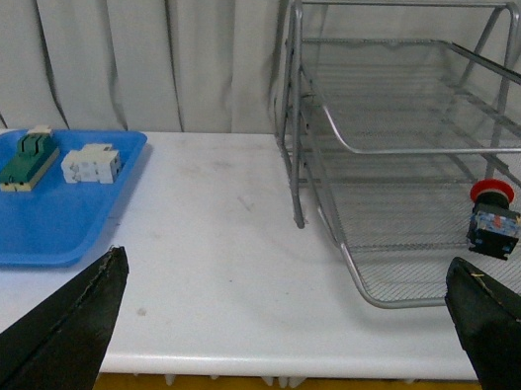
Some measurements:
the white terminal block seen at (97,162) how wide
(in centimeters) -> 8.2 cm or so.
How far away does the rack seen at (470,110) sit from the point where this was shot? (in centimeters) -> Somewhere near 65.1 cm.
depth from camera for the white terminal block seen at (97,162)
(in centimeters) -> Roughly 56.7 cm.
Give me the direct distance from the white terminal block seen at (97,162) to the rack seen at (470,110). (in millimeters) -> 599 mm or so.
